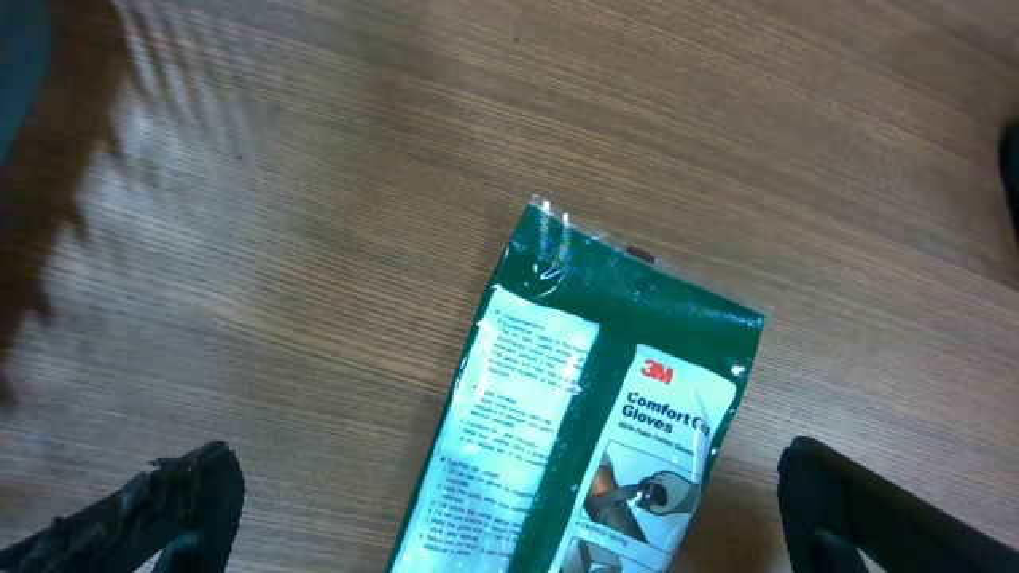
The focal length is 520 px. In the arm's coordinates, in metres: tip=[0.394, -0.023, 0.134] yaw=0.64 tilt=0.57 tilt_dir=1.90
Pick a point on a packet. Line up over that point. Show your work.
Packet: at (593, 417)
Spot straight below the gripper: (449, 390)
Offset right in the picture ≈ 0.066 m
Offset up in the picture ≈ -0.014 m
Picture right, in the arm's axes = (cos(yaw), sin(yaw)) = (cos(0.64), sin(0.64)) = (0.802, 0.597)
Picture up, in the arm's axes = (-sin(yaw), cos(yaw)) = (-0.597, 0.802)
Move = offset right × picture right + offset up × picture up = 0.066 × (0.802, 0.597) + (-0.014) × (-0.597, 0.802) = (0.061, 0.028) m
Target = tip + move = (0.394, -0.023) + (0.061, 0.028) = (0.455, 0.005) m
Distance to move = √(0.061² + 0.028²) = 0.067 m
Lined up to begin with (within 0.02 m)? 0.067 ≥ 0.02, so no
